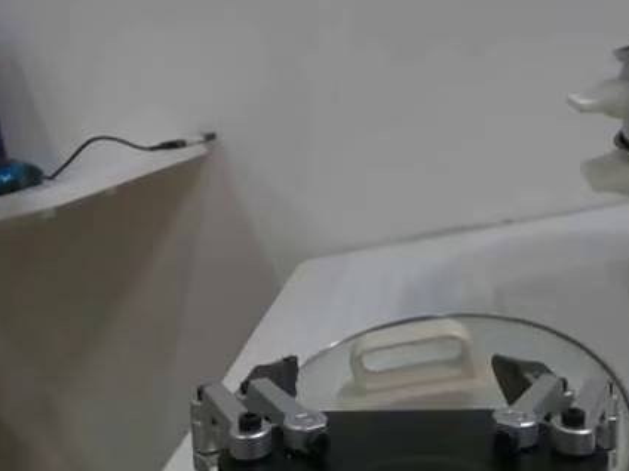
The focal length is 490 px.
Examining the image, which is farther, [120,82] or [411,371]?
[120,82]

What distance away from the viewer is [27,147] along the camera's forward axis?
83.5 cm

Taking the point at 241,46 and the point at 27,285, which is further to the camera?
the point at 27,285

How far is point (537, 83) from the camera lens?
62.6 cm

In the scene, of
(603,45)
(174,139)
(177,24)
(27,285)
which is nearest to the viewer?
(603,45)

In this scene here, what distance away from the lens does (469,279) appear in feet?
1.805

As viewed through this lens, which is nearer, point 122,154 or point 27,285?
point 122,154

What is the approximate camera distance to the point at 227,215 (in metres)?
0.784

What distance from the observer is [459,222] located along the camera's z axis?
0.708 meters

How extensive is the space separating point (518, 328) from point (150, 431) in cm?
78.1

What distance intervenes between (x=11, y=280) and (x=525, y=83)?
902 millimetres

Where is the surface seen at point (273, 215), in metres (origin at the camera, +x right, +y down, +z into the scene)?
(-0.060, -0.030, 0.767)

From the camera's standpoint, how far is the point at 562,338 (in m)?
0.386

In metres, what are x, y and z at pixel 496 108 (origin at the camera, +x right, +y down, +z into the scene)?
(0.250, -0.174, 0.649)

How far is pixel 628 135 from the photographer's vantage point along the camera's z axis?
0.356m

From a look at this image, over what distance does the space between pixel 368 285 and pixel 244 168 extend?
27.9 cm

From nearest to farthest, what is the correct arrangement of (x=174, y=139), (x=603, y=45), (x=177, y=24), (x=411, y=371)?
(x=411, y=371) → (x=603, y=45) → (x=177, y=24) → (x=174, y=139)

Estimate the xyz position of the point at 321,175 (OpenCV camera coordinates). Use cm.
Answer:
(1.2, -8.8, 73.2)

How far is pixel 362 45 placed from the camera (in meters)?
0.665

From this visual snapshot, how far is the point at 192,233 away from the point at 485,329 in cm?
51.9

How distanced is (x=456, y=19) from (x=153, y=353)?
28.68 inches

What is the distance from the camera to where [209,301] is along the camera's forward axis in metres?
0.836

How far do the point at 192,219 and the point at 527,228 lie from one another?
0.510 meters
